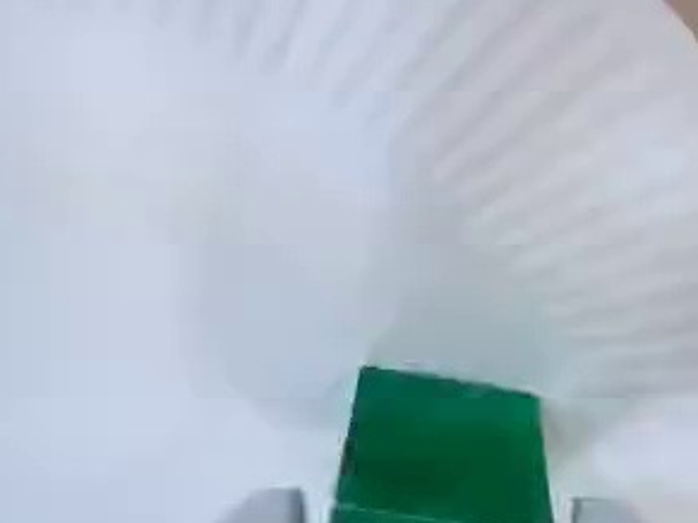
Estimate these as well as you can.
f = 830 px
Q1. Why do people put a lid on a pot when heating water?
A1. A lid keeps heat and steam in, so the water boils sooner.

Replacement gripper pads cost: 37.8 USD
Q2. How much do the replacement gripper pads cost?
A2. The replacement gripper pads cost 37.8 USD.

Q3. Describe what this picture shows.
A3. A close-up, slightly blurry view of a green block near the gripper's fingers, over a white surface with a ridged edge that looks like a paper plate.

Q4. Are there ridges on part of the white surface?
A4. Yes, the white surface has ridges along its upper and right side.

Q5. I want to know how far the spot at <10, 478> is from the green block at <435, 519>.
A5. ~6 cm

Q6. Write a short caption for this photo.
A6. Green block over a white ridged plate

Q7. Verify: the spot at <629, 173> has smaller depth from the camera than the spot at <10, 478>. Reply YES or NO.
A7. YES

